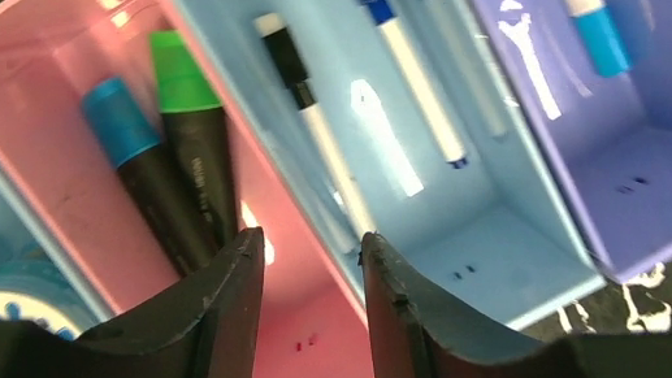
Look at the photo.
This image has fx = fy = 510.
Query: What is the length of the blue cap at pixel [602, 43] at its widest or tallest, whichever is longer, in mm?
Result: That's around 29 millimeters.
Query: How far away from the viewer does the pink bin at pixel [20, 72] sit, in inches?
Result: 7.2 inches.
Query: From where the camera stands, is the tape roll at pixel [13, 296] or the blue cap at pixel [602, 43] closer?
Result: The tape roll is closer.
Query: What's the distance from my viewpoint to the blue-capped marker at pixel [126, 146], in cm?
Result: I'd say 20.6 centimeters.
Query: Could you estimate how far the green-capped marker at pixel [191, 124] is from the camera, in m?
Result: Maybe 0.208 meters.
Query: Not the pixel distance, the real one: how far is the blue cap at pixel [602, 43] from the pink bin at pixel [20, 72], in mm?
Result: My estimate is 231 millimeters.
